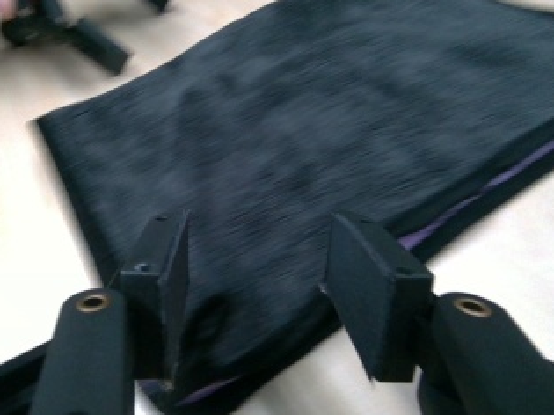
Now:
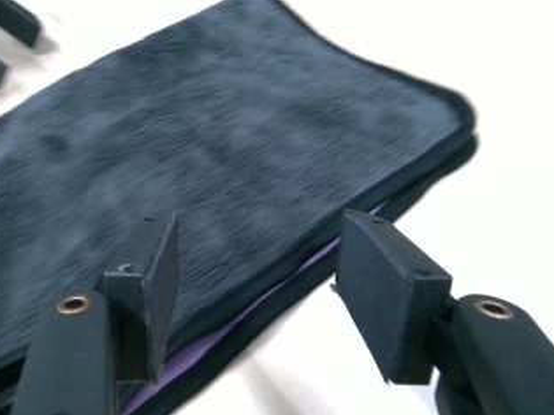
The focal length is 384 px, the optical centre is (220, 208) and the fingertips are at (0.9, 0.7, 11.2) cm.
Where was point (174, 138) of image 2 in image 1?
[339, 77]
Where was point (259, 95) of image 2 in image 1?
[418, 40]
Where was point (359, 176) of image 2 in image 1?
[540, 107]
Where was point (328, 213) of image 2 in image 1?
[512, 139]
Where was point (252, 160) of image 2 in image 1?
[422, 95]
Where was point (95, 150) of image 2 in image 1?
[265, 87]
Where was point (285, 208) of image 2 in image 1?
[466, 134]
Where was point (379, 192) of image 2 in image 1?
out of view
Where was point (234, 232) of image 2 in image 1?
[418, 154]
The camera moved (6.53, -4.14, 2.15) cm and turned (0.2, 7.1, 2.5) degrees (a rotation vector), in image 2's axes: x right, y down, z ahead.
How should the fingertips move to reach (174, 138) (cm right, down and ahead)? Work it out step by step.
Match in image 1: (339, 77)
Lens distortion: small
With the camera's turn undone = (339, 77) rotated by (-0.2, -7.1, -2.5) degrees = (283, 78)
Parallax in x = 283 - 174 = 109 px
Pixels from centre = 283 - 220 = 63 px
Depth = (focal length × move right - pixels from centre × move ahead) / parallax = (384 × 6.53 - 63 × 2.15) / 109 = (2507.52 - 135.45) / 109 = 2372.07 / 109 = 21.8 cm
Right of the camera = (x - centre x) × depth / focal length = (174 - 220) × 21.8 / 384 = -2.6 cm
Down from the camera = (y - centre y) × depth / focal length = (138 - 208) × 21.8 / 384 = -4.0 cm
Offset = (right, down, depth) - fingertips = (-2.6, -4.0, 21.8) - (0.9, 0.7, 11.2) = (-3.5, -4.7, 10.6) cm
If I closed now, would that point be between the fingertips? no
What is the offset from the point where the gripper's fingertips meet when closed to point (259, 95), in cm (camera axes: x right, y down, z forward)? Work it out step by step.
Match in image 1: (418, 40)
Lens distortion: small
With the camera's turn undone = (418, 40) rotated by (-0.2, -7.1, -2.5) degrees = (354, 43)
Parallax in x = 354 - 259 = 95 px
Pixels from centre = 354 - 220 = 134 px
Depth = (focal length × move right - pixels from centre × move ahead) / parallax = (384 × 6.53 - 134 × 2.15) / 95 = (2507.52 - 288.1) / 95 = 2219.42 / 95 = 23.4 cm
Right of the camera = (x - centre x) × depth / focal length = (259 - 220) × 23.4 / 384 = 2.4 cm
Down from the camera = (y - centre y) × depth / focal length = (95 - 208) × 23.4 / 384 = -6.9 cm
Offset = (right, down, depth) - fingertips = (2.4, -6.9, 23.4) - (0.9, 0.7, 11.2) = (1.5, -7.6, 12.2) cm
If I closed now, would that point be between the fingertips? no
